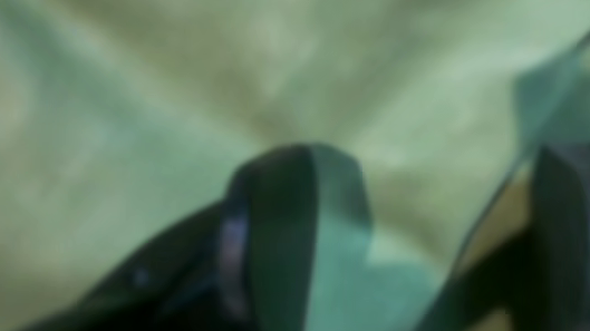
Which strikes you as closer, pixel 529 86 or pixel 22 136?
pixel 529 86

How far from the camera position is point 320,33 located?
0.131 meters

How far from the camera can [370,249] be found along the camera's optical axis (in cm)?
12.1

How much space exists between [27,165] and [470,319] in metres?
0.111

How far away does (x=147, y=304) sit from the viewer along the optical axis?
82mm

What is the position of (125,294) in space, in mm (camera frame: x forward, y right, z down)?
(84, -21, 17)

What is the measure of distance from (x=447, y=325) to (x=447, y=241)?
0.023 metres

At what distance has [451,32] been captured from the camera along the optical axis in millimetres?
119

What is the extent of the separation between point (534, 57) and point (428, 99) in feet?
0.070

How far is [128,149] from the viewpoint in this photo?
0.475ft

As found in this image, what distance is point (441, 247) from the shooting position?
11.6 centimetres

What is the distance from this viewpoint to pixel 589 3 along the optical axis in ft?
0.356

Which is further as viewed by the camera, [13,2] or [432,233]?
[13,2]

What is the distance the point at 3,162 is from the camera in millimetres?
168

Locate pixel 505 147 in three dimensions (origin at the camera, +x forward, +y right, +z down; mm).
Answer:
(109, 39, -4)

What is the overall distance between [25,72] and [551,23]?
119 millimetres
